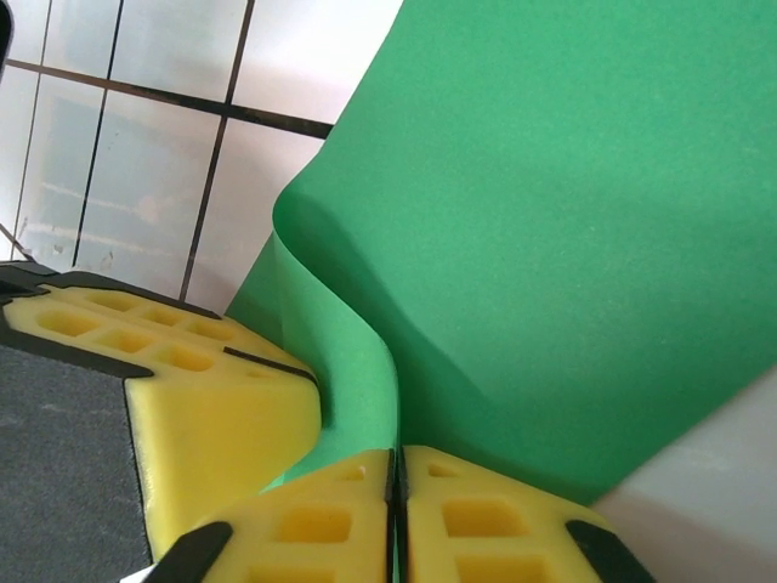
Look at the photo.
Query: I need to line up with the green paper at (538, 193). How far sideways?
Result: Should be 2.4 cm to the right.
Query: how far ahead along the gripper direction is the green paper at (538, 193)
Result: The green paper at (538, 193): 1.5 cm.
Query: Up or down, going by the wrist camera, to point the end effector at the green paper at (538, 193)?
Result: Up.
